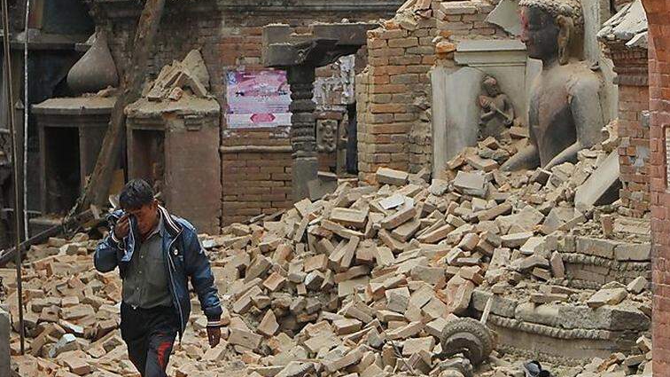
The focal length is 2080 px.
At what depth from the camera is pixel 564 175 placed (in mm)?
16355

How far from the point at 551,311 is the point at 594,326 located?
0.46 meters

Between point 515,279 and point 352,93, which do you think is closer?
point 515,279

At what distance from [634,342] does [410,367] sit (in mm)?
1668

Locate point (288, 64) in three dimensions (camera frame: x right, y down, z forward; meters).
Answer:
(-0.51, -1.36, 22.69)

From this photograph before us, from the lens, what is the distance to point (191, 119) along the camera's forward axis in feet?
79.7

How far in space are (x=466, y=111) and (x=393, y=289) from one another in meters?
3.63

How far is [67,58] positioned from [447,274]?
16.9 metres

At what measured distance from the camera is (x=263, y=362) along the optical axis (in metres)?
16.0

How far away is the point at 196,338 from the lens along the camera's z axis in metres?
17.0

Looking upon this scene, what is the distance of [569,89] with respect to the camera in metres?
16.6

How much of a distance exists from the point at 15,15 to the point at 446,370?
1948 centimetres

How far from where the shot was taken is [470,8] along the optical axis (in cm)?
1947

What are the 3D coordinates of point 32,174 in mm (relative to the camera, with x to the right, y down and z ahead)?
(-4488, -210, 30693)

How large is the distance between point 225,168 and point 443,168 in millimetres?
5910

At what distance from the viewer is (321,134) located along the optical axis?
27.1 meters

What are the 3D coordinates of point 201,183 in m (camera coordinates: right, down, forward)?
(-1.57, -0.06, 24.37)

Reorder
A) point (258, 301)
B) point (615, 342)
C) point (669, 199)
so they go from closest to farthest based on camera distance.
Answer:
point (669, 199), point (615, 342), point (258, 301)

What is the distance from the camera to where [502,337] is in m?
14.4

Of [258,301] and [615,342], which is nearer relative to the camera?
[615,342]

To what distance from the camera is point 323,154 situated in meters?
27.4

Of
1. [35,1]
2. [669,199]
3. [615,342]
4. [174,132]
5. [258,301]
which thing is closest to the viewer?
[669,199]

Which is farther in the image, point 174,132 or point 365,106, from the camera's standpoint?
point 174,132
